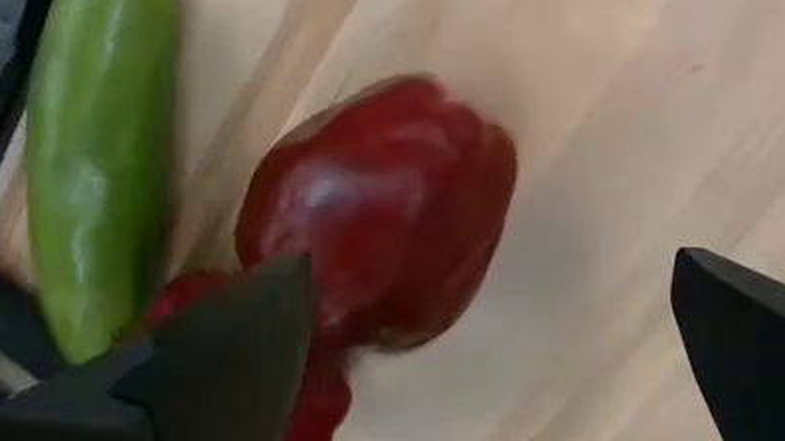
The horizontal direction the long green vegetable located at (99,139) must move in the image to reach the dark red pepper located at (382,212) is right.
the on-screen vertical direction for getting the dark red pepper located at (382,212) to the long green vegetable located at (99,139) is up
